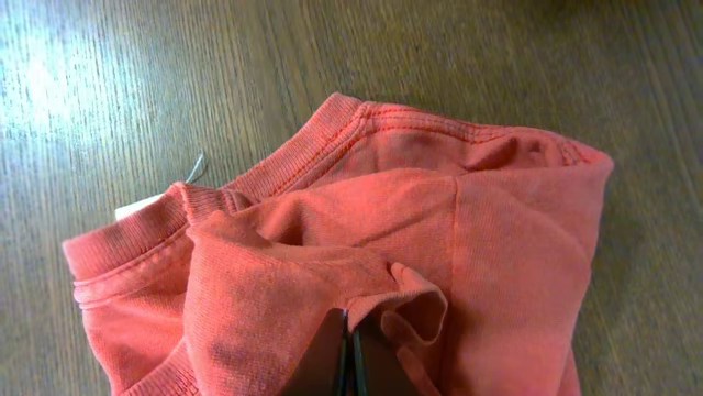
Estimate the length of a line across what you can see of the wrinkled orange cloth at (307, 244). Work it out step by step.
Actual span ≈ 17.0 cm
Endpoints: (64, 244), (594, 245)
Apparent span = √((594 − 64)² + (245 − 244)²) = 530 px
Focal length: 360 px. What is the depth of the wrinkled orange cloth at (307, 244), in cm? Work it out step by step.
Distance = focal length × actual span ÷ apparent span = 360 × 17.0 ÷ 530 = 11.5 cm
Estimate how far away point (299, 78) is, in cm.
16.1
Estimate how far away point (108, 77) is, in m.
0.16
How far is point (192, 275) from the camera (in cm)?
10.3
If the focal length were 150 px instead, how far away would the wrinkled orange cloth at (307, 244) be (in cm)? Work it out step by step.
Distance = focal length × actual span ÷ apparent span = 150 × 17.0 ÷ 530 = 4.8 cm
